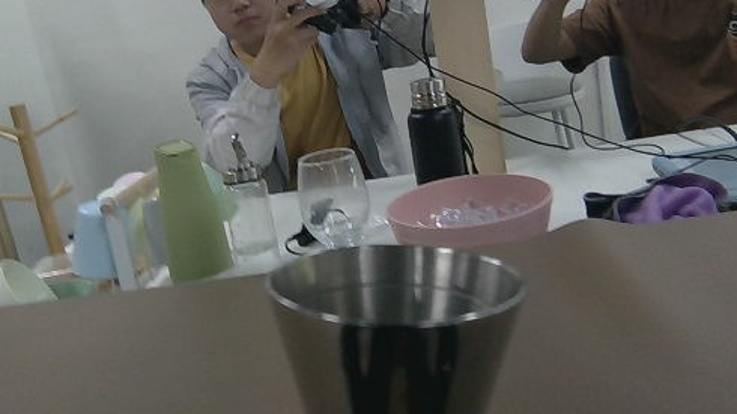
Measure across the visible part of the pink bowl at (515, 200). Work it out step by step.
Physical size ~ 19.6 cm
Edges: (387, 211), (549, 211)
Size in the image = 549 - 387 = 162 px
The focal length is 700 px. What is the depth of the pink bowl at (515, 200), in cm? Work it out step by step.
Depth = focal length * physical size / size in the image = 700 * 19.6 / 162 = 84.7 cm
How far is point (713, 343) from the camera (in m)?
0.441
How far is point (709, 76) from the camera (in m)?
1.523
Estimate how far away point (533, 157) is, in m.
1.313
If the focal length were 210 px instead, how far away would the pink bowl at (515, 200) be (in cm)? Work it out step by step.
Depth = focal length * physical size / size in the image = 210 * 19.6 / 162 = 25.4 cm
